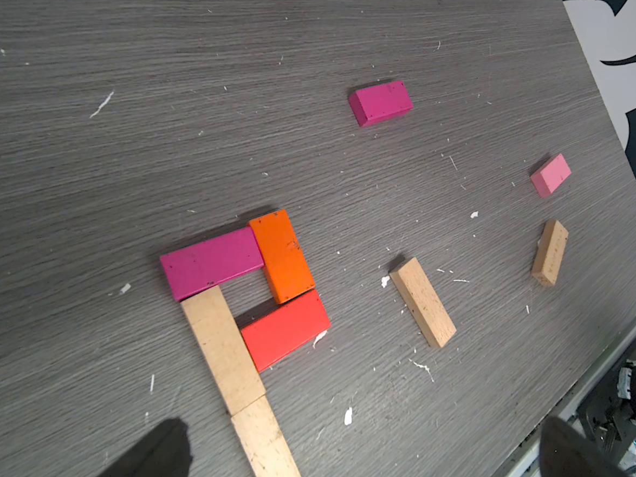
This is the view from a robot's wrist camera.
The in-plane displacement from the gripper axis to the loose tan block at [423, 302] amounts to 2.4 in to the right and 4.1 in down.
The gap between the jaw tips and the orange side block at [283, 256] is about 7.2 in.
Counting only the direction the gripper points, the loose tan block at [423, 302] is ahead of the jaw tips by 7.8 in.
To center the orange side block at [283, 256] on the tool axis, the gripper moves 2.1 in to the left and 1.8 in down.
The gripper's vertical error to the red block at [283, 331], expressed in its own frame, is 3.2 in down.
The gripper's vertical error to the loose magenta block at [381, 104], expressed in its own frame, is 1.5 in up.
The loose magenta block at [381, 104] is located 11.7 in from the end effector's fingertips.
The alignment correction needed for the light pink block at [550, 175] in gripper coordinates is 9.6 in to the right and 2.1 in down.
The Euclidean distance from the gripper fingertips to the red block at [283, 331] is 6.6 in.
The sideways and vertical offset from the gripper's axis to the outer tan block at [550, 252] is 8.9 in to the right and 4.6 in down.
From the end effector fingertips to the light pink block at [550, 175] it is 17.6 in.
